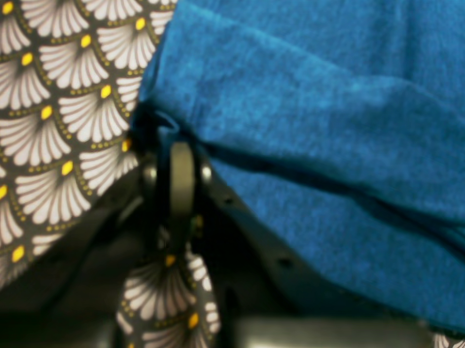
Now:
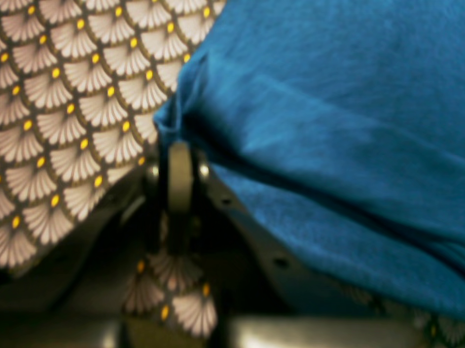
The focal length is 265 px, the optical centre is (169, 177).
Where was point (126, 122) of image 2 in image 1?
out of view
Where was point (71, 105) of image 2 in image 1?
out of view
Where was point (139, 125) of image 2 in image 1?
[19, 192]
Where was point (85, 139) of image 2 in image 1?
out of view
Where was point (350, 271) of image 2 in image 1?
out of view
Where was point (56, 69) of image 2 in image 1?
out of view
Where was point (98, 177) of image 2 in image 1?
out of view
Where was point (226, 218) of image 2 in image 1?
on the gripper
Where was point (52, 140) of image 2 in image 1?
out of view
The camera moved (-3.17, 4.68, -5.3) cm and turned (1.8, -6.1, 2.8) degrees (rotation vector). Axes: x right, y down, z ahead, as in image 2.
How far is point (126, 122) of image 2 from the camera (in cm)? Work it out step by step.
Same point in image 1: out of view, so can't triangulate
Depth by eye ≈ 17.2 cm
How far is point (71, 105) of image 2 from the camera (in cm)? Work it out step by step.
Same point in image 1: out of view, so can't triangulate
Depth by eye ≈ 17.4 cm
